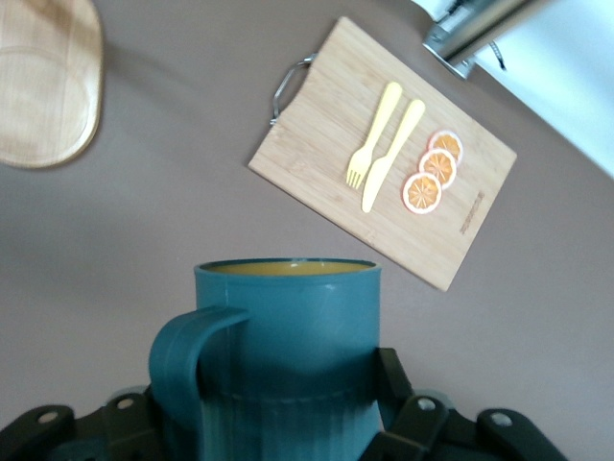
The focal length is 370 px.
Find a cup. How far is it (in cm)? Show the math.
Pixel: (263, 374)
Edges: (150, 359), (373, 359)
Apparent size = 373 - 150 = 223 px
Physical size ≈ 7.7 cm
Distance from the camera = focal length · physical size / apparent size = 370 · 7.7 / 223 = 12.8 cm
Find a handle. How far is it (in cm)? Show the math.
Pixel: (393, 91)
Edges: (369, 146), (397, 82)
Apparent size = √((397 - 369)² + (146 - 82)²) = 70 px
Physical size ≈ 9.7 cm
Distance from the camera = focal length · physical size / apparent size = 370 · 9.7 / 70 = 51.3 cm
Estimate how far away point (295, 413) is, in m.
0.122
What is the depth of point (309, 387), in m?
0.122
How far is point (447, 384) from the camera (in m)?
0.552
